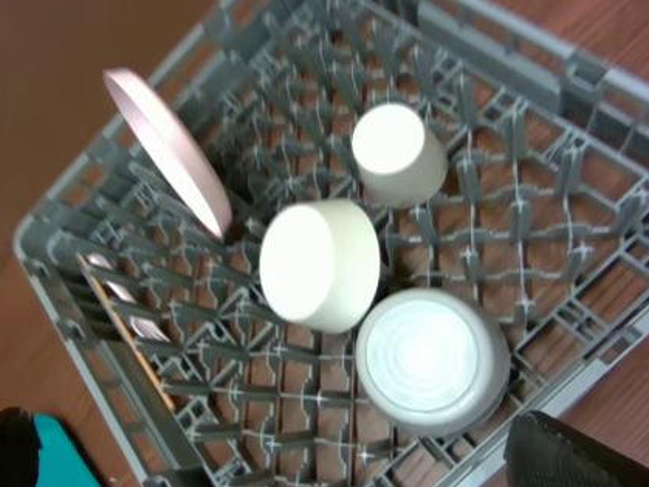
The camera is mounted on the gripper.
How much is the distance from point (524,148) to point (527,162) (centimetres)?
I'd say 2.0cm.
Estimate how far from the lens point (254,101) is. Report lengths in centimetres.
It's roughly 58.9cm from the lens.
Need depth of point (527,162) from the camera. Report lengths in centimetres.
48.0cm, roughly.
Give the 3D distance separating point (143,394) and point (189,371). Report lengths in centimetres.
About 5.3cm.
Is the gap between the camera and point (524,148) smaller than 70cm? True or false?
True.
Please tell me the depth of point (590,216) as seen from the camera. Report lengths in centimetres.
Approximately 45.0cm.
How far off is point (189,371) from whoever took this picture (centimetres)?
It's 52.1cm away.
Has point (524,267) got more than 60cm of space between it and the camera? True or false?
False.
